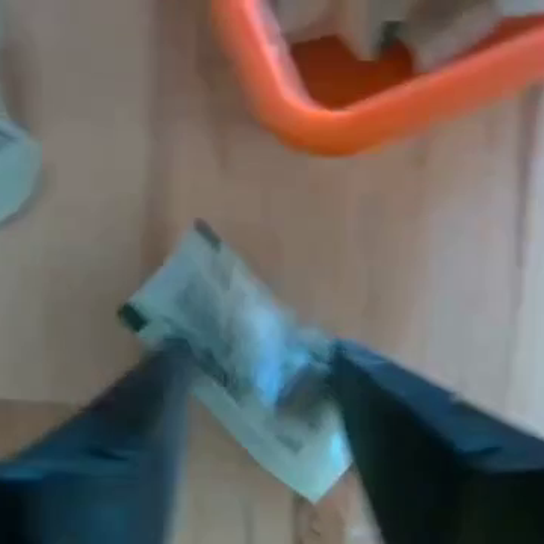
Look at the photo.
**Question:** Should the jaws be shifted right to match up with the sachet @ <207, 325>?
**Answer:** No.

